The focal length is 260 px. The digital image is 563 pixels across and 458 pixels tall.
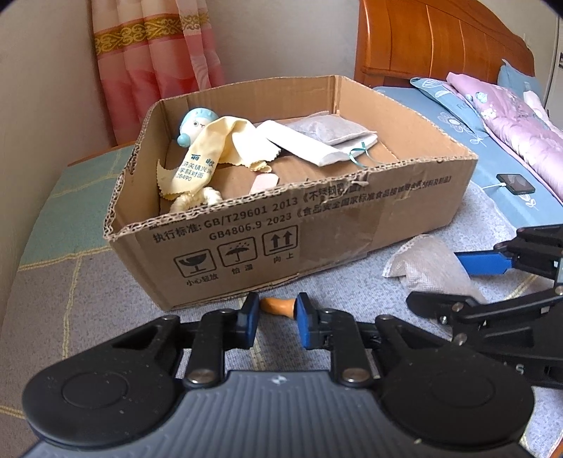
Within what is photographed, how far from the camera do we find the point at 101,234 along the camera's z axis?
21.2 cm

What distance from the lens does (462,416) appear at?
3.7 cm

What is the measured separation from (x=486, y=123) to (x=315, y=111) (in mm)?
771

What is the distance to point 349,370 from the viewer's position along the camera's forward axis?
6.1 cm

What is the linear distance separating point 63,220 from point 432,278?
36.4 centimetres

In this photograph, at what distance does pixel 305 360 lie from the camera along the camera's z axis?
14.2 centimetres

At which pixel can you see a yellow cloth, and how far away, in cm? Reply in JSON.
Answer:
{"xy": [225, 141], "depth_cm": 24.2}

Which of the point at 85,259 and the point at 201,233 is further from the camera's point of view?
the point at 85,259

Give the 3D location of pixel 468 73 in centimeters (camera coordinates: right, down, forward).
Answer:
(100.4, -85.4, 89.8)

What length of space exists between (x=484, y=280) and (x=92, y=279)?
1.086 feet

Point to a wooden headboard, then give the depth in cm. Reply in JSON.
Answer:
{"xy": [440, 46], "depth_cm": 79.9}

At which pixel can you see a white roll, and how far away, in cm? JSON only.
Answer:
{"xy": [299, 144], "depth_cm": 23.5}

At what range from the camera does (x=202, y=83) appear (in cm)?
60.5

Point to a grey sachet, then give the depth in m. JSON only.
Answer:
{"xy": [327, 127], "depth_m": 0.249}

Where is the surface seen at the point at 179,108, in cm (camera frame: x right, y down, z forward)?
(-12.4, -15.9, 28.4)

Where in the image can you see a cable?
(496,185)

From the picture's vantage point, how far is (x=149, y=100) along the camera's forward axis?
544 mm

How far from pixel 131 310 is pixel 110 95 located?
614 mm

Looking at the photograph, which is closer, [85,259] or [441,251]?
[441,251]

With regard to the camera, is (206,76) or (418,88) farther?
(418,88)

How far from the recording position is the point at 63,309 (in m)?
0.16

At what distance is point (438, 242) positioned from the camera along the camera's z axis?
178 mm

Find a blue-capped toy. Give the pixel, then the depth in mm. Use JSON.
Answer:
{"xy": [194, 127], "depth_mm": 246}
